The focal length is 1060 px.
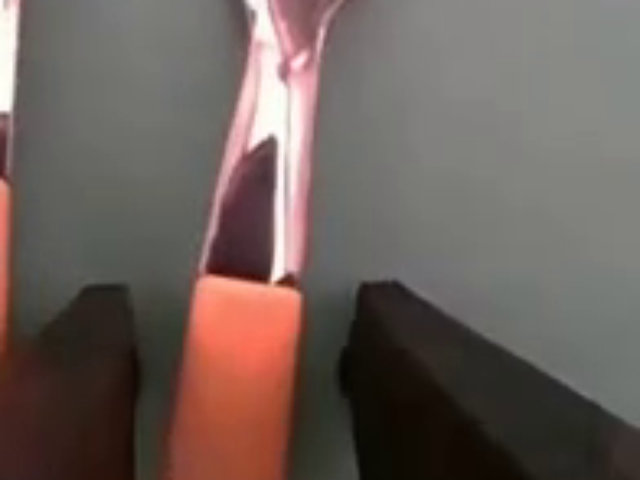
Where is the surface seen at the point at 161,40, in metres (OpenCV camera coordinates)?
(-0.015, -0.018, 0.095)

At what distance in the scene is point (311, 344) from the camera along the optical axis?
0.100m

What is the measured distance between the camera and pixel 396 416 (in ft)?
0.304

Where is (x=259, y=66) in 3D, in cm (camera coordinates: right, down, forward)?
(-0.6, -1.6, 9.6)

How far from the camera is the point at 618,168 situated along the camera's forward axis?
0.349 ft

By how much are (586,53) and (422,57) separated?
1.6cm

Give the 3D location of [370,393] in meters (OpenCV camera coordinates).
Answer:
(0.004, 0.014, 0.100)

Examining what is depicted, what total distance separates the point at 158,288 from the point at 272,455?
18mm

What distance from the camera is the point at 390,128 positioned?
3.99 inches

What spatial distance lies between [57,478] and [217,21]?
0.152ft

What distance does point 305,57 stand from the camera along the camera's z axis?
0.318ft

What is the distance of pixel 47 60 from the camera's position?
9.4 cm

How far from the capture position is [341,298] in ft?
0.328

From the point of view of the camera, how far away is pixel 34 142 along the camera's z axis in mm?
94

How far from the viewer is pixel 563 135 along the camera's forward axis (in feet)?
0.345

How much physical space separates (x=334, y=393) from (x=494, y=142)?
0.091ft
